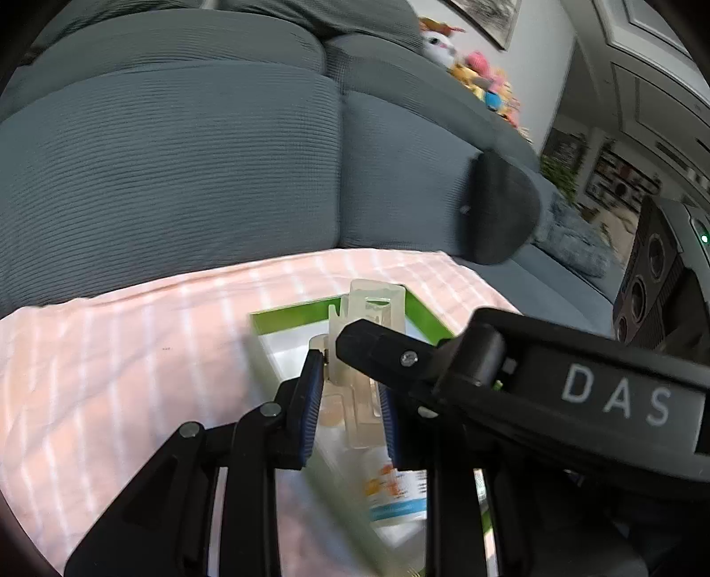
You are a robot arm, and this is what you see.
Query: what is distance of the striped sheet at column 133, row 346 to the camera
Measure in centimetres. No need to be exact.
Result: Around 23 cm
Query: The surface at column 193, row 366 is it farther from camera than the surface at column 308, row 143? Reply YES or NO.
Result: NO
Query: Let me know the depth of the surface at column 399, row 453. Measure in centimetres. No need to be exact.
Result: Around 7 cm
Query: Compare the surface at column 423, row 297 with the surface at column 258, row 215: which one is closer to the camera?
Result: The surface at column 258, row 215
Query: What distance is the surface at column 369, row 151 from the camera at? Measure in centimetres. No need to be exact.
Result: Around 46 cm
